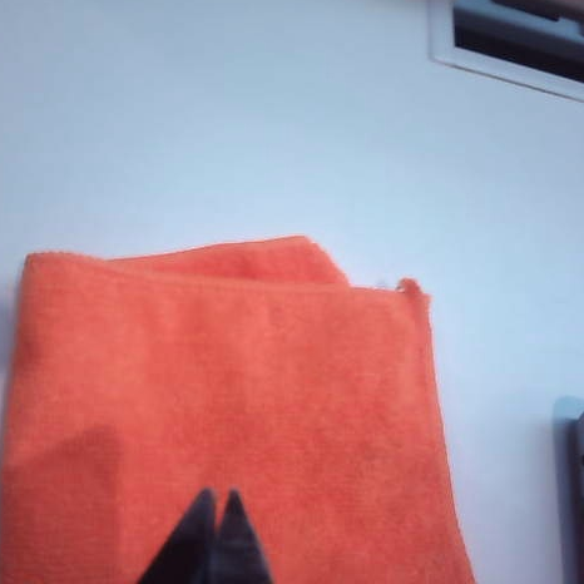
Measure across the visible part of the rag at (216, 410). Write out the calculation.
True size ≈ 15.4 cm
Edges: (5, 410), (440, 410)
Apparent size = 440 − 5 = 435 px
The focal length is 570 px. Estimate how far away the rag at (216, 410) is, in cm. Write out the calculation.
Distance from the camera = focal length × true size ÷ apparent size = 570 × 15.4 ÷ 435 = 20.2 cm
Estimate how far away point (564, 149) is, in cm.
32.0
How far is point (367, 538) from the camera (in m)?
0.192
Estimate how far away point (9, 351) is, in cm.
20.3
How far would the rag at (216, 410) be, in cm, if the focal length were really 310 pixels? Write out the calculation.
Distance from the camera = focal length × true size ÷ apparent size = 310 × 15.4 ÷ 435 = 11.0 cm
